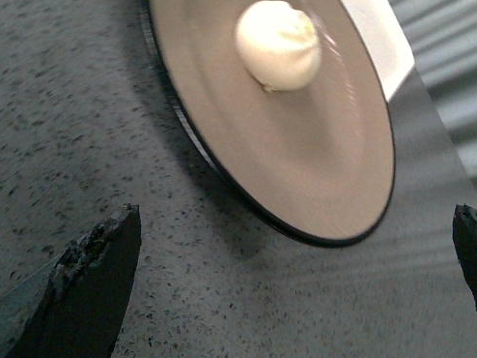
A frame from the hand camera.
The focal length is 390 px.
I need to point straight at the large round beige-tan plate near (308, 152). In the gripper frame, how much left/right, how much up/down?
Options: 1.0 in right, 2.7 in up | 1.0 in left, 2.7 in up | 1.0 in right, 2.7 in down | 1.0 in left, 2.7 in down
1.0 in right, 2.7 in down

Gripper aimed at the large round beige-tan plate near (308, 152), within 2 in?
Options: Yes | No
No

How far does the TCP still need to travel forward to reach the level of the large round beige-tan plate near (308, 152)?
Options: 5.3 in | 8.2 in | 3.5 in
5.3 in

